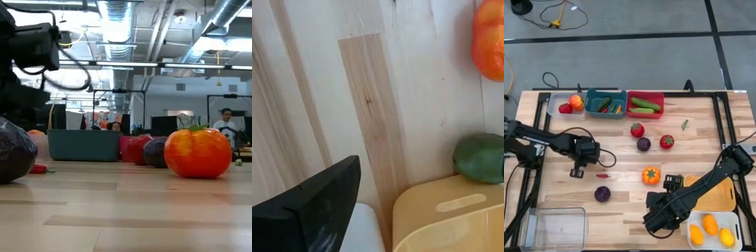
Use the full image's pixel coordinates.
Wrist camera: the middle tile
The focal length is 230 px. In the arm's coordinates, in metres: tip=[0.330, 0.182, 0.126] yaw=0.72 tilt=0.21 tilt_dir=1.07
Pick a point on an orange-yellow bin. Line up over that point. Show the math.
Orange-yellow bin: at (460, 217)
Where the gripper would land: (397, 110)
Gap right in the image ≈ 0.041 m
Gap up in the image ≈ -0.076 m
Image right, in the arm's axes = (cos(yaw), sin(yaw)) = (cos(0.72), sin(0.72)) = (0.752, 0.659)
Image up, in the arm's axes = (-sin(yaw), cos(yaw)) = (-0.659, 0.752)
Move = gap right * image right + gap up * image up = 0.041 * (0.752, 0.659) + (-0.076) * (-0.659, 0.752) = (0.081, -0.030) m
New position = tip + move = (0.330, 0.182) + (0.081, -0.030) = (0.411, 0.152) m
Distance to move = sqrt(0.081^2 + (-0.030)^2) = 0.086 m
Lined up already (within 0.02 m)? 0.086 >= 0.02, so no
